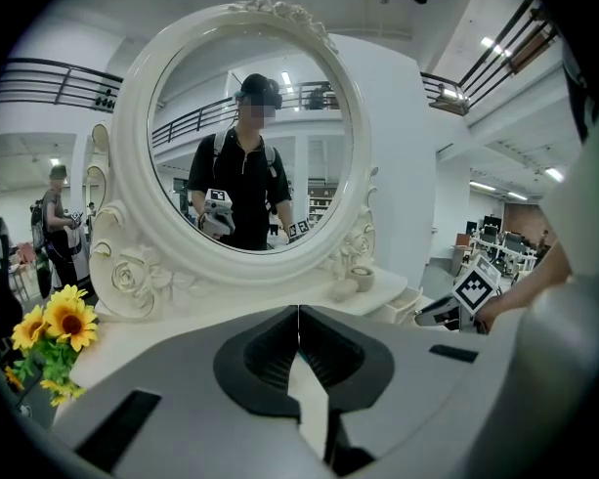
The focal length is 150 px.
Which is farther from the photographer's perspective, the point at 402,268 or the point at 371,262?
the point at 402,268

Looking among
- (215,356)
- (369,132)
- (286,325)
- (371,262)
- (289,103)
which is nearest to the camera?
(215,356)

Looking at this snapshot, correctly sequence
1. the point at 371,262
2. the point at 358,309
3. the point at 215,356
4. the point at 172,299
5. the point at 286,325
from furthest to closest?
the point at 371,262
the point at 358,309
the point at 172,299
the point at 286,325
the point at 215,356

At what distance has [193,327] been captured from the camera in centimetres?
19.0

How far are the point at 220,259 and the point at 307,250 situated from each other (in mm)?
167

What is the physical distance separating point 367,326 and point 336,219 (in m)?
0.294

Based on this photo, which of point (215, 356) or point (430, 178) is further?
point (430, 178)

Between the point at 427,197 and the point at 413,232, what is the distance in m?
0.185

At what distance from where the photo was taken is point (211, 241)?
0.216 meters

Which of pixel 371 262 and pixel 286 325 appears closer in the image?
pixel 286 325

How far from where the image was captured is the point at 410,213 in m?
0.604

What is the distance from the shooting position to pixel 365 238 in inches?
15.54

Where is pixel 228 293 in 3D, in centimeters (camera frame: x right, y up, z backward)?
(-12.7, -9.7, -24.0)

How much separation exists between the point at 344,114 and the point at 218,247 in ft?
1.527

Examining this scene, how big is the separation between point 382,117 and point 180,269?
0.904 m

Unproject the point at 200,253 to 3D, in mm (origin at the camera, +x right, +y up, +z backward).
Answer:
(-145, -21, -193)

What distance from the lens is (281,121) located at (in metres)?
2.333

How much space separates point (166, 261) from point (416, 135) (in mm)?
995

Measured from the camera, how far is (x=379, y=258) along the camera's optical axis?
2.187 feet

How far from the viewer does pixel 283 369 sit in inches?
3.28

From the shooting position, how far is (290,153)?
2.480m

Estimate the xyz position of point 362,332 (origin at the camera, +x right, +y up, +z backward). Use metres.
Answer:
(0.033, -0.049, -0.067)

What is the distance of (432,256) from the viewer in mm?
2858
